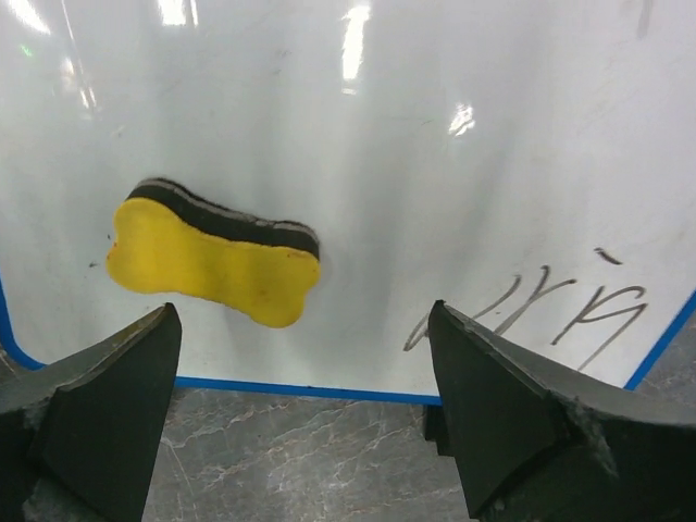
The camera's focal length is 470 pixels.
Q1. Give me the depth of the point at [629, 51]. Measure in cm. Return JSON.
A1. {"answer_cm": 15.5}

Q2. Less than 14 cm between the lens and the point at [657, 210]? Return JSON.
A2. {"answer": false}

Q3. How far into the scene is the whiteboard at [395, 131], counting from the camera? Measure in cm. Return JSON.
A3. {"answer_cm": 15.8}

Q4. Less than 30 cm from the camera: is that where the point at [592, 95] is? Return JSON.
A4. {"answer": true}

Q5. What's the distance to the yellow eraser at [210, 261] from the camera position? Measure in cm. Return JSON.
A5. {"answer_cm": 16.3}

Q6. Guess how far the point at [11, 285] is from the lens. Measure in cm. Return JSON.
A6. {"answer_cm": 17.2}

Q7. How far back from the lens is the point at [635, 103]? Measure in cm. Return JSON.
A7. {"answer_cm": 16.4}

